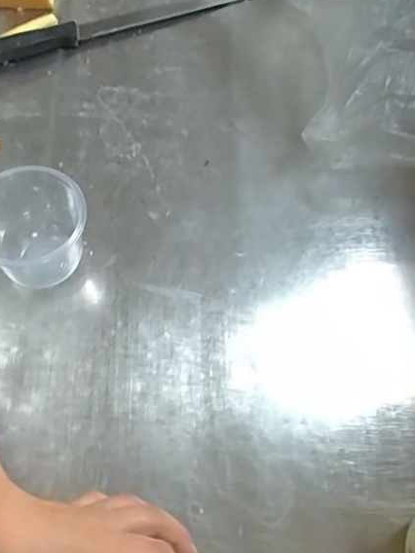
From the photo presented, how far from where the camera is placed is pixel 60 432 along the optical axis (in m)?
0.436

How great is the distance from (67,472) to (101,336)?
0.112m

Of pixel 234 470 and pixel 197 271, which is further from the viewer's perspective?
pixel 197 271

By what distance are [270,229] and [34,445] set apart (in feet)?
0.920

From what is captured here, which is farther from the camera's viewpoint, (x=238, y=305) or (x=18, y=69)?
(x=18, y=69)

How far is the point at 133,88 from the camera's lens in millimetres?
601

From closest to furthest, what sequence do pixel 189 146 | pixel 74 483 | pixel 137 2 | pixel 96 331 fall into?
pixel 74 483
pixel 96 331
pixel 189 146
pixel 137 2

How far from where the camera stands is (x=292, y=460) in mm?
440

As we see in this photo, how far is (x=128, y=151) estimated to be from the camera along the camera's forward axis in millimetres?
560

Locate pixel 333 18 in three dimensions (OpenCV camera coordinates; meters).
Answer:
(0.133, -0.273, 0.574)

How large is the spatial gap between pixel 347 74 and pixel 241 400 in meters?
0.309

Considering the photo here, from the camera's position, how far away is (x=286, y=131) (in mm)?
558

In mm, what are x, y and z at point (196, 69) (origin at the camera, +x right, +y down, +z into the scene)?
(-13, -238, 618)

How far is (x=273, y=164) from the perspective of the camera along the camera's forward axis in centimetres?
55.1

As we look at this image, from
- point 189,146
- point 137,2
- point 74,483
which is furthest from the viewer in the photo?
point 137,2

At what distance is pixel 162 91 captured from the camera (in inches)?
23.62

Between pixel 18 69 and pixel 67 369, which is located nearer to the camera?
pixel 67 369

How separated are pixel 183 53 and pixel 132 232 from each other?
24.6 cm

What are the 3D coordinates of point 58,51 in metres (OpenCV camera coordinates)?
(-0.173, -0.262, 0.614)

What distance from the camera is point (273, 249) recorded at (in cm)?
51.6

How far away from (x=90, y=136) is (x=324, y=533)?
0.420m

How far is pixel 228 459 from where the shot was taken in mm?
436

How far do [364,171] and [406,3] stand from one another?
0.159 meters
